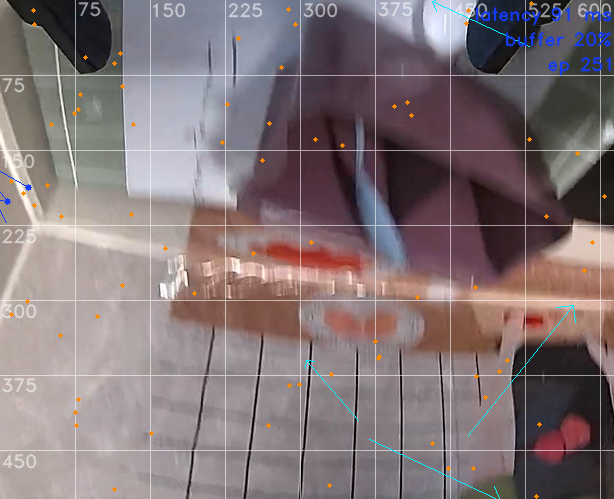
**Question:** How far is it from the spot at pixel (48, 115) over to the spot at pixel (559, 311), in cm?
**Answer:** 54.7 centimetres.

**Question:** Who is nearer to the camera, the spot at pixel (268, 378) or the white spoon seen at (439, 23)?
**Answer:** The white spoon seen at (439, 23).

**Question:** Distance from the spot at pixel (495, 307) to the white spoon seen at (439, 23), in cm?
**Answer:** 29.5 centimetres.

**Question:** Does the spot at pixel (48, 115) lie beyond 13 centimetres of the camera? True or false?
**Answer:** True.

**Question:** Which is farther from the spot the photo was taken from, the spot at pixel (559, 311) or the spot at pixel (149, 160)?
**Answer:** The spot at pixel (559, 311).

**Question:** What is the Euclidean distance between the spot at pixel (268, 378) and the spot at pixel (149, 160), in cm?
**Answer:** 20.2 centimetres.

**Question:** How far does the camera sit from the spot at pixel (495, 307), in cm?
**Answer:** 41.2 centimetres.

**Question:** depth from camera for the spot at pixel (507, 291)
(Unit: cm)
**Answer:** 41.5 centimetres.

